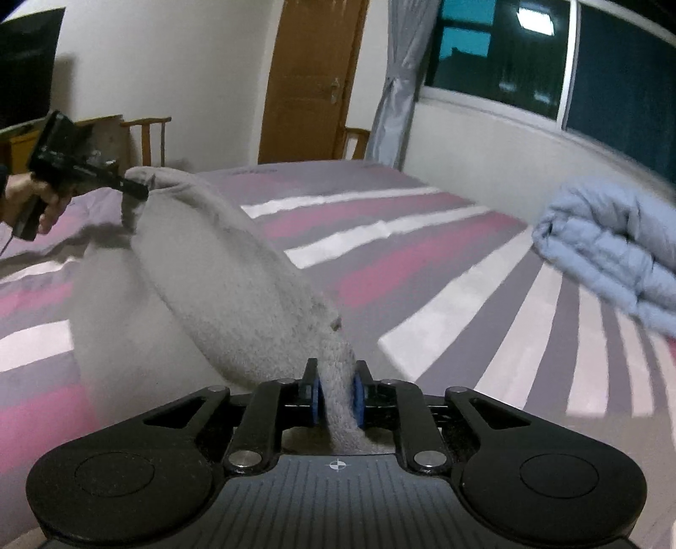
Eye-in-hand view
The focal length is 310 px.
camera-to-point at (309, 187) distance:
73 centimeters.
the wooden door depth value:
174 centimeters.
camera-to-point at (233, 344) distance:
16 centimeters.
